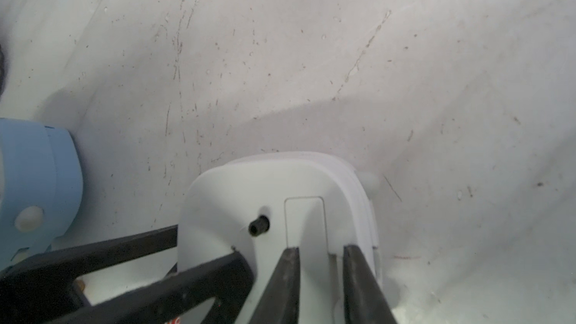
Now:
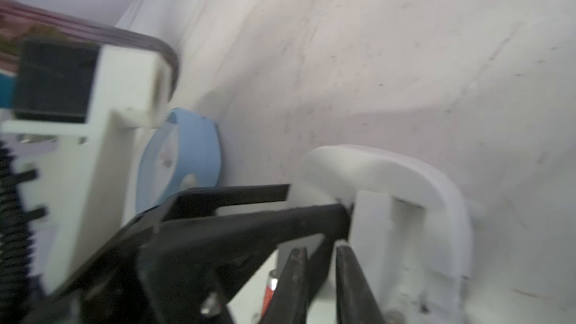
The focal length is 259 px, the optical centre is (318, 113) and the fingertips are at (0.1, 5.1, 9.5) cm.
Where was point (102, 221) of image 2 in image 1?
out of view
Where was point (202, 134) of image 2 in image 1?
[48, 150]
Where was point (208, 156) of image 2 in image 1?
[60, 179]
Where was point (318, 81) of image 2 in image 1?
[201, 72]
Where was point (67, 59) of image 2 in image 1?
out of view
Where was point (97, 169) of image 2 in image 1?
out of view
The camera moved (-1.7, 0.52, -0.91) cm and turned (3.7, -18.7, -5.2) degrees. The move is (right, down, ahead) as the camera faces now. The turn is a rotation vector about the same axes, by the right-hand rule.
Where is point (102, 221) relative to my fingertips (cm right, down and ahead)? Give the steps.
In image 1: out of view, so can't triangulate
Depth ≈ 10.3 cm
Right of the camera ≈ -8.6 cm
Down from the camera ≈ 4.0 cm
From the fingertips = (right, down, depth) − fingertips = (-8.6, 4.0, 10.3) − (0.1, 5.1, 9.5) = (-8.7, -1.1, 0.8) cm
Between the fingers? no
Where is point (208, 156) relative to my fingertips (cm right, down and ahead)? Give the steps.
In image 1: (60, 179)
Lens distortion: small
Without the rotation = (60, 179) rotated by (-3.7, 18.7, 5.2) degrees = (184, 165)
Shift in x = 184 − 208 = -24 px
Pixels from centre = 184 − 318 = -134 px
Depth = (focal length × move right − pixels from centre × move ahead) / shift = (259 × (-1.7) − (-134) × (-0.91)) / (-24) = (-440.3 − 121.94) / (-24) = -562.24 / (-24) = 23.4 cm
Right of the camera ≈ -10.0 cm
Down from the camera ≈ 3.6 cm
From the fingertips = (right, down, depth) − fingertips = (-10.0, 3.6, 23.4) − (0.1, 5.1, 9.5) = (-10.1, -1.5, 13.9) cm
Between the fingers? no
